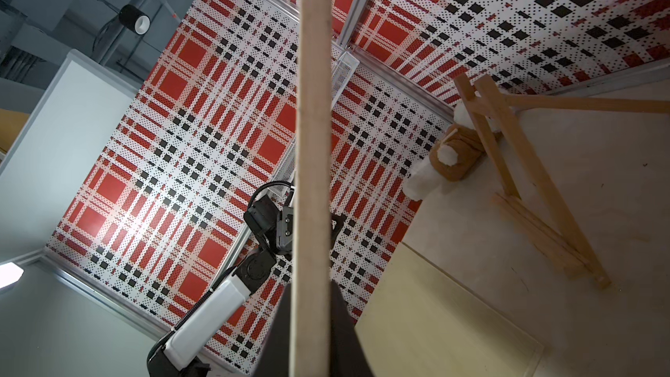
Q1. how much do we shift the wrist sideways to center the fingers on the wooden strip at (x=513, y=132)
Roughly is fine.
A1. 10 in to the right

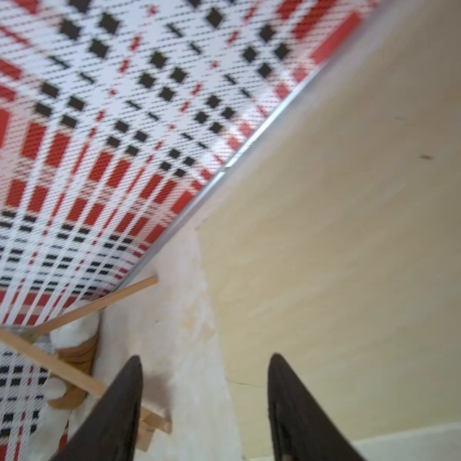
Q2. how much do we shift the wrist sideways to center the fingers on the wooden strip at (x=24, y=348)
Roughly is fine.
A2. 9 in to the left

